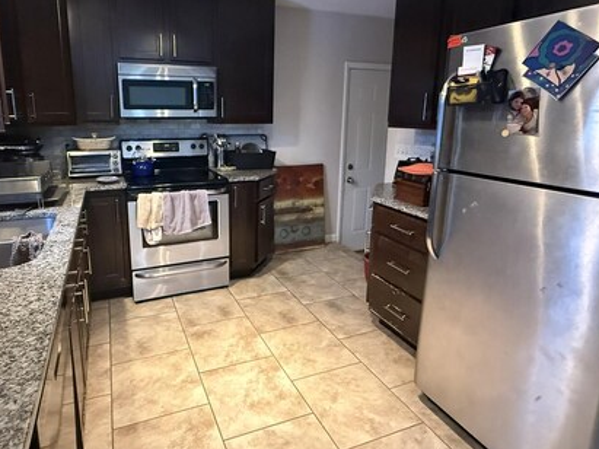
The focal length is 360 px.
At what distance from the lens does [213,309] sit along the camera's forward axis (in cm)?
272

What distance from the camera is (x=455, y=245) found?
67.7 inches

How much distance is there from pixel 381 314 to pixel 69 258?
1.96 metres

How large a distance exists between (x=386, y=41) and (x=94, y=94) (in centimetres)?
304

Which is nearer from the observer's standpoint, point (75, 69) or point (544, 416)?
point (544, 416)

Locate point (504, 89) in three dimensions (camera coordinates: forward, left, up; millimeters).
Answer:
(1409, -745, 512)

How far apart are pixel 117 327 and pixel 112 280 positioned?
40 centimetres

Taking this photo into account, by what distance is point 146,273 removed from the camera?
2695 millimetres

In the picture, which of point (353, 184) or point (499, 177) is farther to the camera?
point (353, 184)

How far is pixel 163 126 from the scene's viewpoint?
9.93 feet

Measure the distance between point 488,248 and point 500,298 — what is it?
0.64ft

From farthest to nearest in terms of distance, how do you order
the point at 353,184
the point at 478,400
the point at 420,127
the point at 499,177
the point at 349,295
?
the point at 353,184, the point at 349,295, the point at 420,127, the point at 478,400, the point at 499,177

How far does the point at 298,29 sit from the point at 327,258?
7.61 ft

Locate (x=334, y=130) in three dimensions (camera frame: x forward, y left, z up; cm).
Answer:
(386, -35, 103)

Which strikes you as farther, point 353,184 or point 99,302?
point 353,184

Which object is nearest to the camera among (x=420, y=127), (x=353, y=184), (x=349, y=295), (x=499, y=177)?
(x=499, y=177)

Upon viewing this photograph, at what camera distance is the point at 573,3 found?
160 centimetres

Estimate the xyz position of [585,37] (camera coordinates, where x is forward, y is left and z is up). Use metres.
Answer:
(1.20, -0.88, 0.60)

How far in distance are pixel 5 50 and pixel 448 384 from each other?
9.60 ft

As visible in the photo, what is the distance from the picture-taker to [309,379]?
7.07ft

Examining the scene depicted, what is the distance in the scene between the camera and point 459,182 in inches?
64.6

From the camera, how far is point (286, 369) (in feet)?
7.24

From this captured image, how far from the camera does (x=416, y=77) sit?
2.34 m
